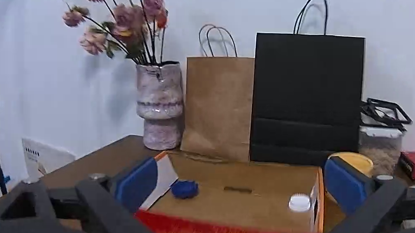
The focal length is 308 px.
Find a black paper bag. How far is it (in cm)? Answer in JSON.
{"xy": [307, 98], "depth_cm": 68.1}
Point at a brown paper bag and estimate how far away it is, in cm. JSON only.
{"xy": [219, 108], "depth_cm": 79.8}
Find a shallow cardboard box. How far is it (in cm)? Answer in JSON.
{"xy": [241, 196], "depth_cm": 59.0}
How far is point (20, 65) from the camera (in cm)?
115.4
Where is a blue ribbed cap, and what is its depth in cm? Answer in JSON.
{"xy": [185, 188], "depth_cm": 57.9}
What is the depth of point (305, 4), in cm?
75.7
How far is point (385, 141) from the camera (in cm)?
64.4
